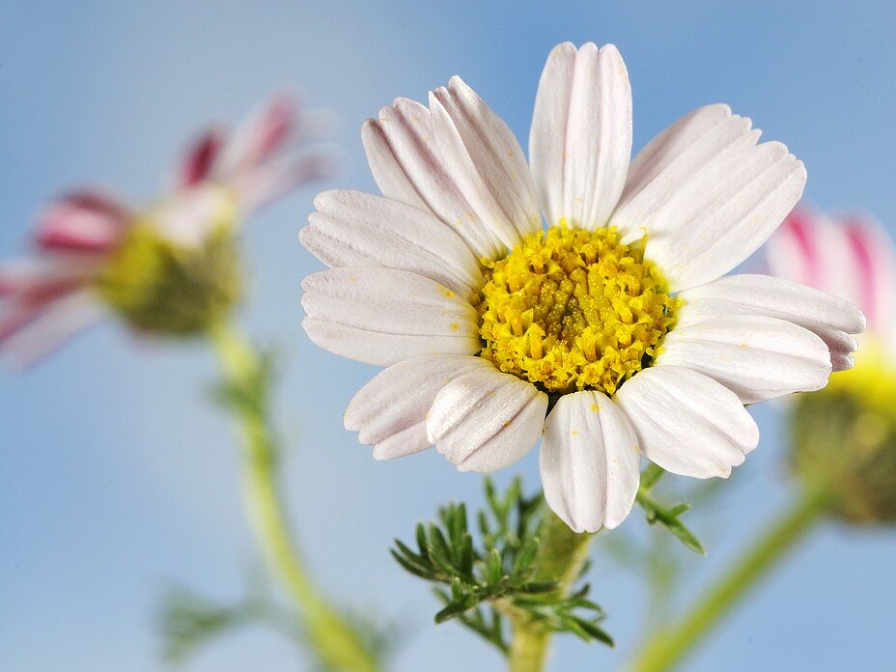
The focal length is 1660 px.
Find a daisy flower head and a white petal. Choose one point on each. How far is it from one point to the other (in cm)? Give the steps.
Daisy flower head: at (569, 289), depth ~ 9.1 cm
White petal: at (581, 134), depth ~ 9.0 cm
Gap across the image ~ 0.8 cm
Depth gap = 9.1 - 9.0 = 0.1 cm
Total distance = sqrt(gap across the image**2 + depth gap**2) = sqrt(0.8**2 + 0.1**2) = 0.8 cm
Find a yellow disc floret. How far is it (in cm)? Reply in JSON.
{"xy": [574, 310], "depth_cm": 9.2}
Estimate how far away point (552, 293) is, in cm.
9.1
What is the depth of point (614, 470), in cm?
8.2
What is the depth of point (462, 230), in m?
0.090
